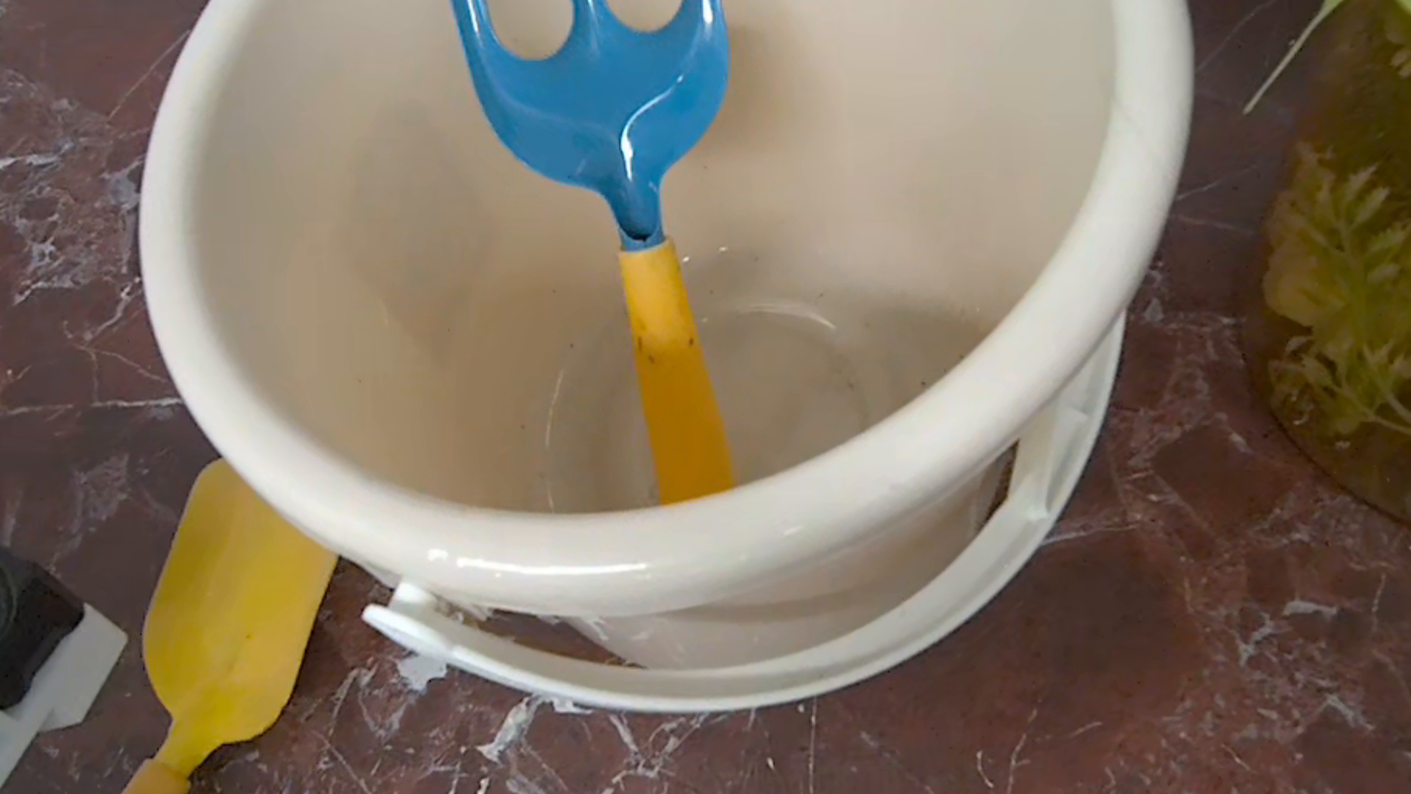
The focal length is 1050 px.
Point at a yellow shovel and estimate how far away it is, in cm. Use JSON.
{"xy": [234, 607], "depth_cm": 36.6}
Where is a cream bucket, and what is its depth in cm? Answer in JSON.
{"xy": [918, 204], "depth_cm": 34.5}
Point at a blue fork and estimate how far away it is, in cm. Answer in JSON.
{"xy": [596, 114], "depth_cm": 28.9}
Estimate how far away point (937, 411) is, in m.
0.170
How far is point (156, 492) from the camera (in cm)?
41.8
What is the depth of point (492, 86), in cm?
28.4
